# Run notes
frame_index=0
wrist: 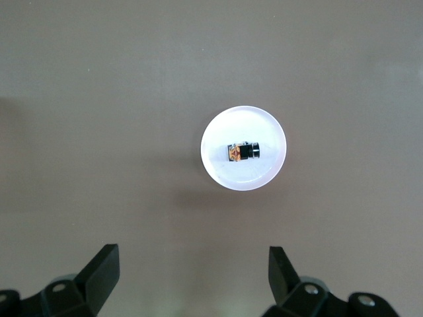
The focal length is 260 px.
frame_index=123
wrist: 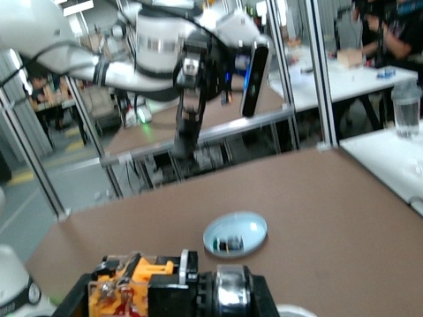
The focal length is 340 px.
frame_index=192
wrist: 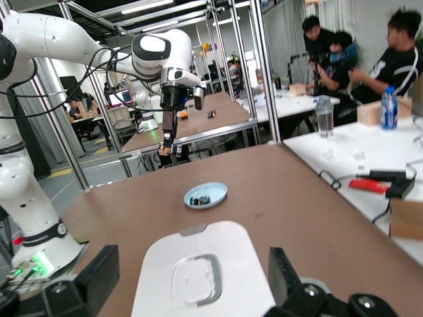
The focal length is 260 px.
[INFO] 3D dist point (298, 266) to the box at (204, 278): 28.7 cm.
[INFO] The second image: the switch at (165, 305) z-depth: 12.8 cm.
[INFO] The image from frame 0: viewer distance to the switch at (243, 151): 54.1 cm.
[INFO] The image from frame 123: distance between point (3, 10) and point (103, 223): 88.8 cm.
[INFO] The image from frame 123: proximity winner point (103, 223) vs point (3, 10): Point (3, 10).
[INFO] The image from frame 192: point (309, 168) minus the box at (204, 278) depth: 64.1 cm.
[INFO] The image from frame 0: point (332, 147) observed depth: 57.5 cm.
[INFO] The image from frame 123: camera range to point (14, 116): 129.1 cm.
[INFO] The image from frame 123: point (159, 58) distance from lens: 52.6 cm.
